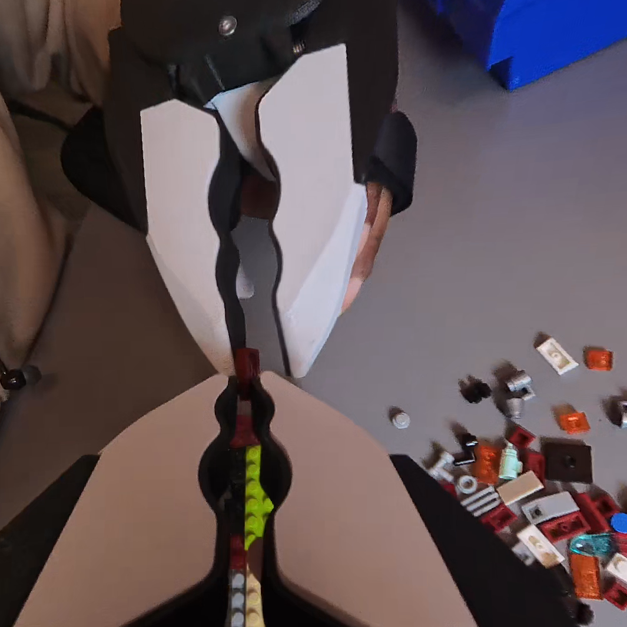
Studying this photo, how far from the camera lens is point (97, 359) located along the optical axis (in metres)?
0.29

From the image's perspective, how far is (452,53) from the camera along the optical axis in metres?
0.36

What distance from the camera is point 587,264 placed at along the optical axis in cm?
25.9

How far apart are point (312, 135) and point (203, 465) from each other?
0.336ft

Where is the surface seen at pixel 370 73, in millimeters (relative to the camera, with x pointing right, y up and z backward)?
(14, 63, -151)

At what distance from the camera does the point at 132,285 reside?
1.052 feet

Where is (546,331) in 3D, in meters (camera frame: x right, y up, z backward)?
(0.107, -0.013, -0.245)

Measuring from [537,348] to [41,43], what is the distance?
0.41 m

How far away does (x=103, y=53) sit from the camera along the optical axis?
0.36 meters

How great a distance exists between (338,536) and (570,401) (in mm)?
186

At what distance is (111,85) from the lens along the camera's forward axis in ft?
0.55

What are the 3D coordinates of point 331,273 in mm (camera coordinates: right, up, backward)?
(4, 9, -143)

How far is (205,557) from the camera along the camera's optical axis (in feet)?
0.22

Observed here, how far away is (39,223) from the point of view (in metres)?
0.32

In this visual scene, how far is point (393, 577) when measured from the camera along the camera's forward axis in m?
0.07
